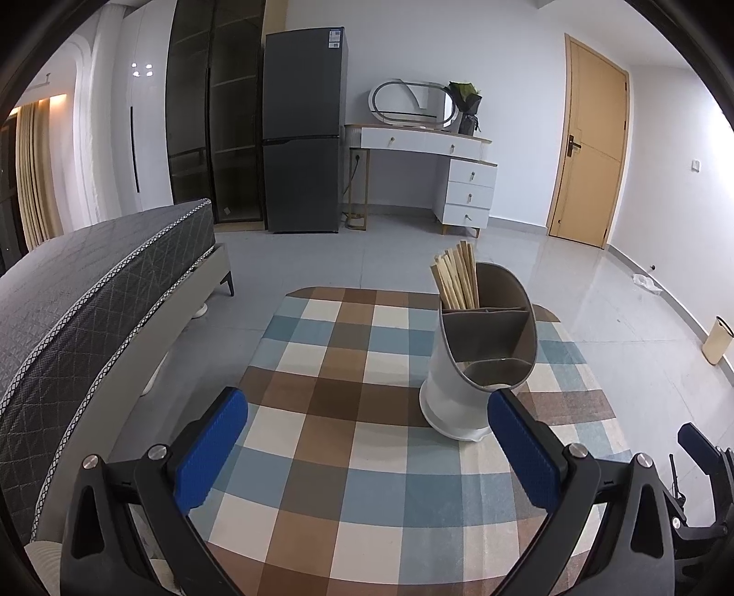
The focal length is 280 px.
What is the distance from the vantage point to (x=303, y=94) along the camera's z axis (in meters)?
1.24

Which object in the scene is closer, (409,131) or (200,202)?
(200,202)

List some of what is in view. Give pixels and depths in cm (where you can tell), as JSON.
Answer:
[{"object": "white dresser", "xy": [440, 173], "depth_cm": 183.7}, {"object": "dark fridge", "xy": [303, 138], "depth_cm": 140.7}, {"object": "quilted grey bed", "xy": [92, 293]}, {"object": "tan door", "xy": [591, 151]}, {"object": "smooth white holder", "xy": [477, 366], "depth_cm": 25.2}]

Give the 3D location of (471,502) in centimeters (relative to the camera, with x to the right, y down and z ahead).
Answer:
(11.0, 19.9, 23.3)

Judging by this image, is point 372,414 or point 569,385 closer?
point 372,414

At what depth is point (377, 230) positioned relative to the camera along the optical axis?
186.9cm

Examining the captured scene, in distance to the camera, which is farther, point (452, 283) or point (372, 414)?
point (372, 414)

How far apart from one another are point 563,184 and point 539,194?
290 mm

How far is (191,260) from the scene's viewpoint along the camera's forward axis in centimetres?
83.7

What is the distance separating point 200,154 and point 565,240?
319.4 centimetres

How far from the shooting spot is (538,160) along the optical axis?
1.83 meters

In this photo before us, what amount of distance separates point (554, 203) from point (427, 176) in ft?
4.11

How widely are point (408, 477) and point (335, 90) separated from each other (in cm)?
174.7

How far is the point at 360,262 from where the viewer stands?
1450mm

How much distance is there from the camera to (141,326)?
1.894 ft

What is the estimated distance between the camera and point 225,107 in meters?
1.30

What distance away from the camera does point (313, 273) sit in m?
1.33

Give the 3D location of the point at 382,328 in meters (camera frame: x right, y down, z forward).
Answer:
(0.028, 0.025, 0.470)
